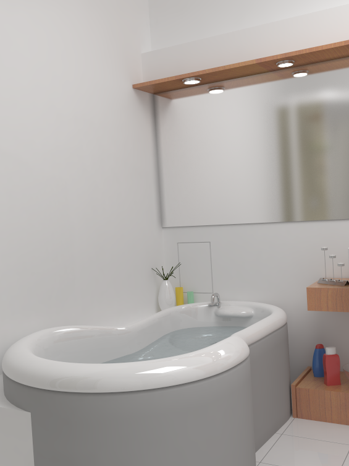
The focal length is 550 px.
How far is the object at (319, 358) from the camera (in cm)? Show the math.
Edges: (319, 343), (317, 377)
Real size ≈ 18.8 cm
Apparent size = √((319 - 317)² + (377 - 343)²) = 34 px
Depth = focal length × real size / apparent size = 550 × 18.8 / 34 = 304.1 cm
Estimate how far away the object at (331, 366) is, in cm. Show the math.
Edges: (330, 346), (333, 385)
Real size ≈ 21.0 cm
Apparent size = √((333 - 330)² + (385 - 346)²) = 39 px
Depth = focal length × real size / apparent size = 550 × 21.0 / 39 = 296.2 cm
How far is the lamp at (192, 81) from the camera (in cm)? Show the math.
Edges: (182, 80), (200, 80)
Real size ≈ 11.0 cm
Apparent size = 200 - 182 = 18 px
Depth = focal length × real size / apparent size = 550 × 11.0 / 18 = 336.1 cm
